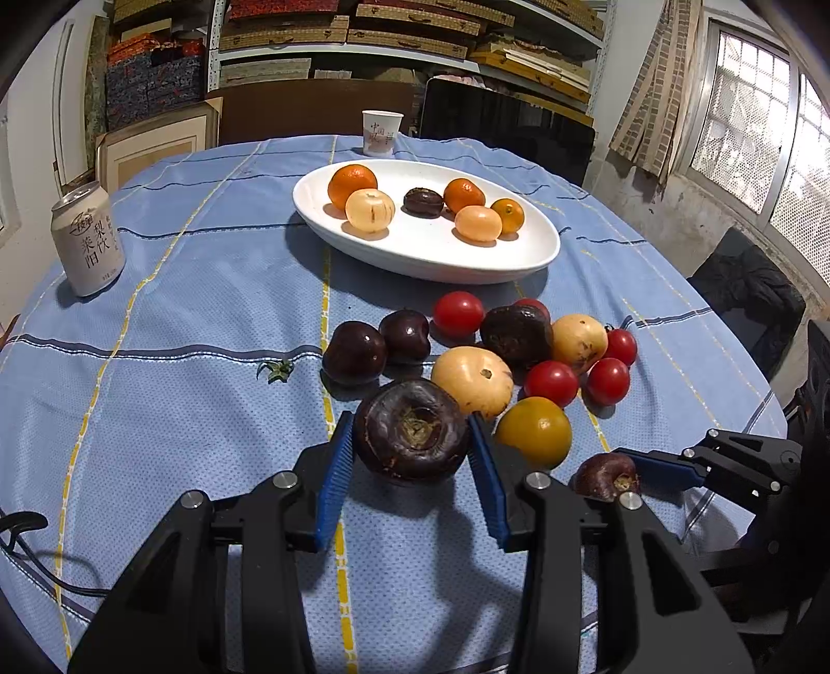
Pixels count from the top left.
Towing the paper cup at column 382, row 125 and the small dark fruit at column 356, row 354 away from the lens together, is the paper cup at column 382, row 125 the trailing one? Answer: no
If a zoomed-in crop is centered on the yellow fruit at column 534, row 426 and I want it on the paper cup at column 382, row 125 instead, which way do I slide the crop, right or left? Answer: left
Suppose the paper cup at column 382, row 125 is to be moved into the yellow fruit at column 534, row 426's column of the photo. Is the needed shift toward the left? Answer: no
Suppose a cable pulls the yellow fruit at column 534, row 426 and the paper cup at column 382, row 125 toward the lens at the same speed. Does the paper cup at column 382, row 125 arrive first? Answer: no
